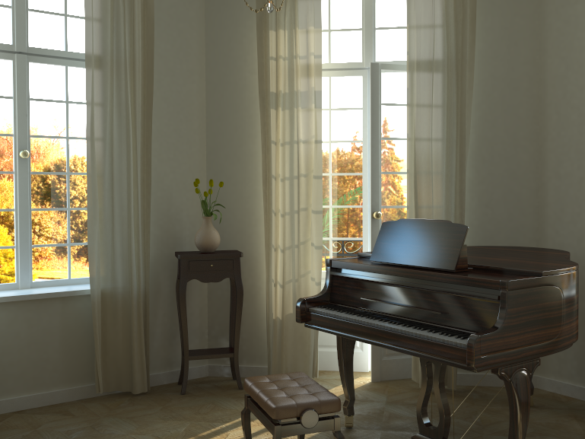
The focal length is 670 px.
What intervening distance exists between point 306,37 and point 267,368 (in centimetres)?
283

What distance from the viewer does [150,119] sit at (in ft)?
17.8

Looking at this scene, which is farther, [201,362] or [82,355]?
[201,362]

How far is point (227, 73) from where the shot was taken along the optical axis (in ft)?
19.2

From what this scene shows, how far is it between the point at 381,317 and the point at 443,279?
51cm

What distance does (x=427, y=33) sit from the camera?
5.36 meters

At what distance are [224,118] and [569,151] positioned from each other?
286 cm

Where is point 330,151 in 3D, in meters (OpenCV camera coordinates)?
(0.34, -0.61, 6.02)

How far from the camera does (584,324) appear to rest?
201 inches

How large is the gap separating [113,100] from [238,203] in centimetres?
135

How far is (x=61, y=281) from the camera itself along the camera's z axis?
556cm

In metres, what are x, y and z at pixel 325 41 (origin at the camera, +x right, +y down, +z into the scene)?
(0.29, -1.59, 6.00)

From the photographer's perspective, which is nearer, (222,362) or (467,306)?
(467,306)

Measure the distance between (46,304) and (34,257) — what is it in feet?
1.52

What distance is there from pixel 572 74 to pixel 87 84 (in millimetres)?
3709

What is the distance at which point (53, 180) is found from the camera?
5.52 metres

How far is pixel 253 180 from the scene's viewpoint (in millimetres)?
5848

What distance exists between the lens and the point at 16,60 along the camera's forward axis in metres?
5.30

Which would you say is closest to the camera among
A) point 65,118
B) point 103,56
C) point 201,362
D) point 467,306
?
point 467,306

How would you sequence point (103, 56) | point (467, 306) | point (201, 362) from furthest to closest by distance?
point (201, 362)
point (103, 56)
point (467, 306)

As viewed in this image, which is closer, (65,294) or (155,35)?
(65,294)

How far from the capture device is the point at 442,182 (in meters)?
5.40

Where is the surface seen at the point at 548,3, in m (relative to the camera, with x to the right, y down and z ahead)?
(2.04, -1.72, 5.27)
